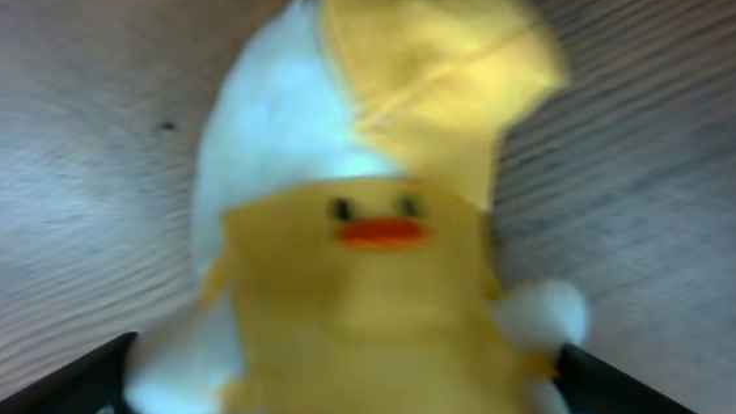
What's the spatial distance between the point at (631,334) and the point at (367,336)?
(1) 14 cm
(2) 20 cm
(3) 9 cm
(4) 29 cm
(3)
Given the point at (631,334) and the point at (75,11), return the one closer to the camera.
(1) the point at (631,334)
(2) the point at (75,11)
(2)
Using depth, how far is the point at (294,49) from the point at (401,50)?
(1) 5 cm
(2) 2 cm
(2)
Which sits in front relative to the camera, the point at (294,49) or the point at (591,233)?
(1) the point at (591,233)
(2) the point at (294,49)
(2)
